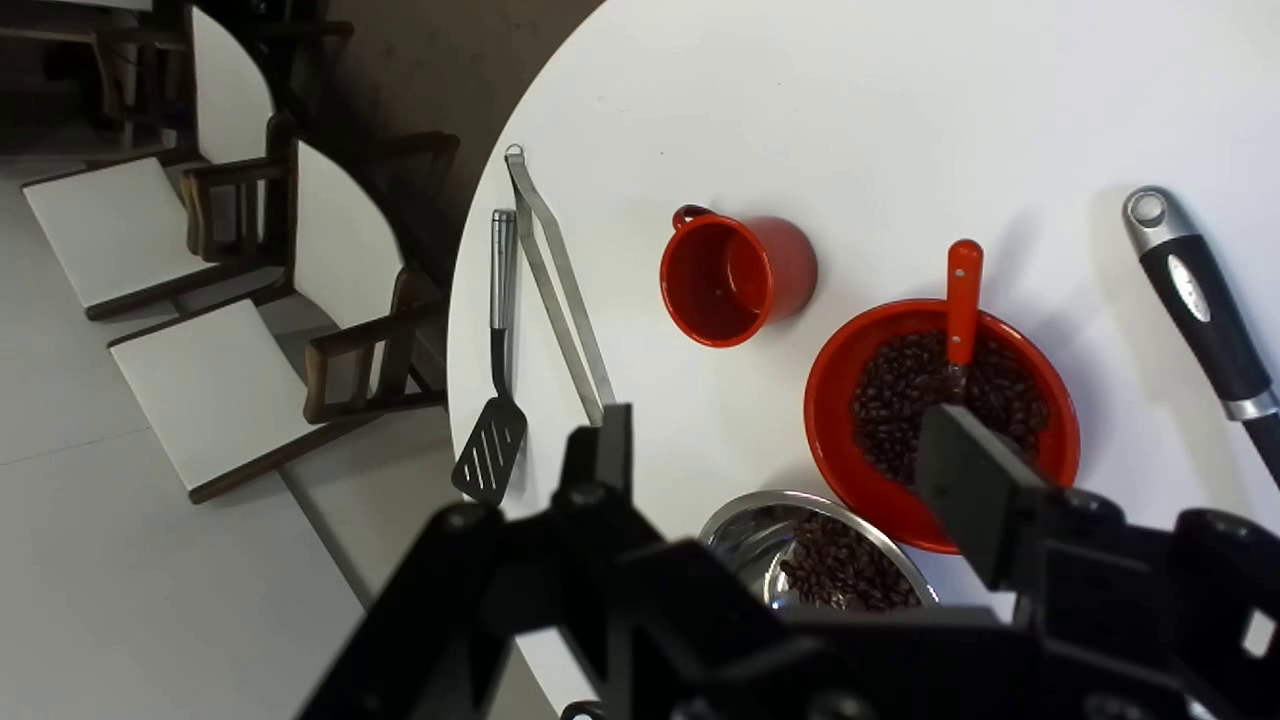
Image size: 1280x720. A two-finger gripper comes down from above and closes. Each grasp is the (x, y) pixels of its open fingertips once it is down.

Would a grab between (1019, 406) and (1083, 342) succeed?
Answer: Yes

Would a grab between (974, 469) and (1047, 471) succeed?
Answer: No

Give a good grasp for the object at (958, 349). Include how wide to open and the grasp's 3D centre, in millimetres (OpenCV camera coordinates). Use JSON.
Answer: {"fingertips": [[933, 327], [1008, 317]], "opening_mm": 45, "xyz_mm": [204, -23, 453]}

